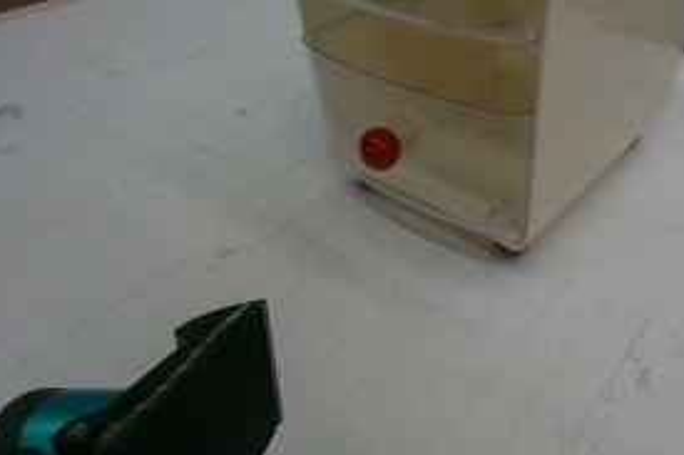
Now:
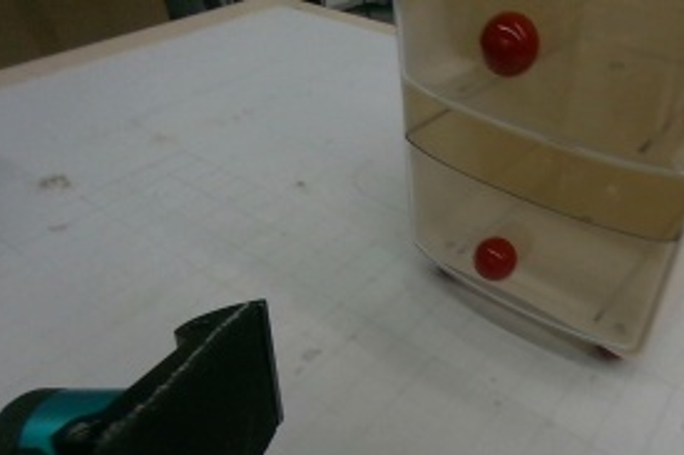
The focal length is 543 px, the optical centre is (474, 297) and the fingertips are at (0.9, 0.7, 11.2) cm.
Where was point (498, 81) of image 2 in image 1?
out of view
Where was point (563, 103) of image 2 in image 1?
out of view
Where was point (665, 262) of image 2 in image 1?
[527, 136]
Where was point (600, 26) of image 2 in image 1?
out of view
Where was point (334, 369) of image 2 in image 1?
[244, 265]
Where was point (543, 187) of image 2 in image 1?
[432, 79]
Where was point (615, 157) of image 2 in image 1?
[474, 32]
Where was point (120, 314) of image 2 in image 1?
[52, 221]
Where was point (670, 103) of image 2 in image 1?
out of view
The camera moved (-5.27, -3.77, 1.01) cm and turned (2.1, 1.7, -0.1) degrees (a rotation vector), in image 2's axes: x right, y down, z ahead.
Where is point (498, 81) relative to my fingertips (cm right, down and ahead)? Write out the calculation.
Match in image 1: out of view, so can't triangulate
Estimated depth ≈ 18.3 cm
Right of the camera = (x − centre x) × depth ÷ focal length = (498 − 474) × 18.3 ÷ 543 = 0.8 cm
Down from the camera = (y − centre y) × depth ÷ focal length = (81 − 297) × 18.3 ÷ 543 = -7.3 cm
From the fingertips = (right, down, depth) − fingertips = (0.8, -7.3, 18.3) − (0.9, 0.7, 11.2) = (-0.1, -8.0, 7.1) cm
If I closed now, would that point be between the fingertips? no
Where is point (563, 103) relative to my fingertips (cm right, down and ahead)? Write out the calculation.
Match in image 1: out of view, so can't triangulate
Estimated depth ≈ 17.5 cm
Right of the camera = (x − centre x) × depth ÷ focal length = (563 − 474) × 17.5 ÷ 543 = 2.9 cm
Down from the camera = (y − centre y) × depth ÷ focal length = (103 − 297) × 17.5 ÷ 543 = -6.3 cm
From the fingertips = (right, down, depth) − fingertips = (2.9, -6.3, 17.5) − (0.9, 0.7, 11.2) = (2.0, -7.0, 6.3) cm
If I closed now, would that point be between the fingertips? no
